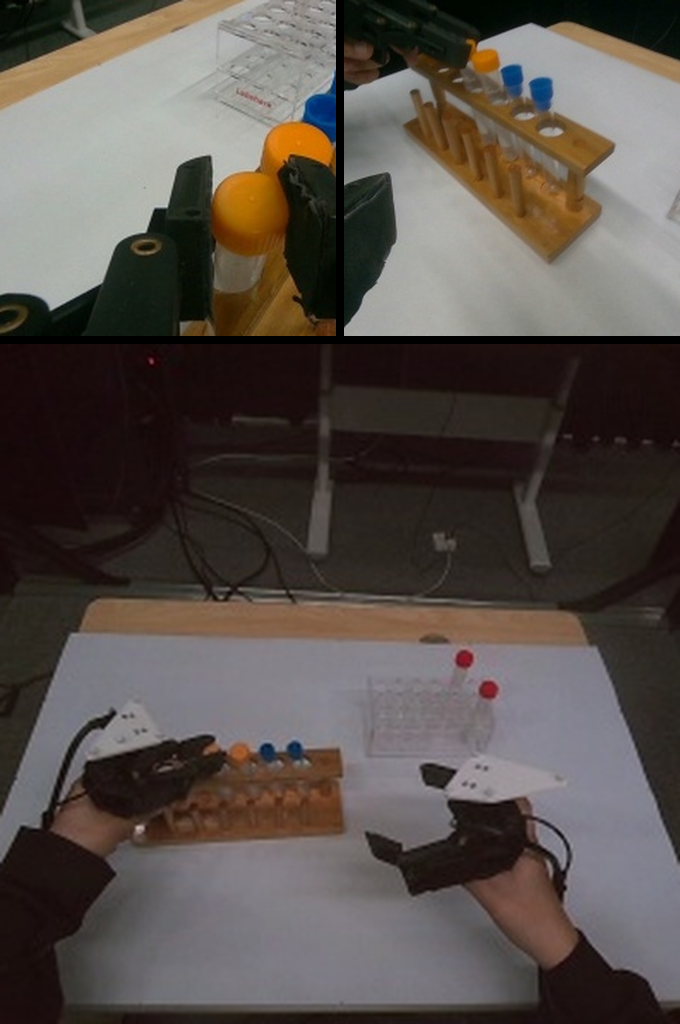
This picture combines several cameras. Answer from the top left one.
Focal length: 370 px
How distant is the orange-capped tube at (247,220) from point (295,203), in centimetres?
1.1 centimetres.
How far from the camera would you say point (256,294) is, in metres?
0.106 metres.
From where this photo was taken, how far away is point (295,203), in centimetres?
8.0 centimetres.
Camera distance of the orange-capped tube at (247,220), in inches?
3.2 inches.
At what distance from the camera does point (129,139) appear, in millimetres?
313 millimetres.
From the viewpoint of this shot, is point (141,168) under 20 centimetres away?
Nope.
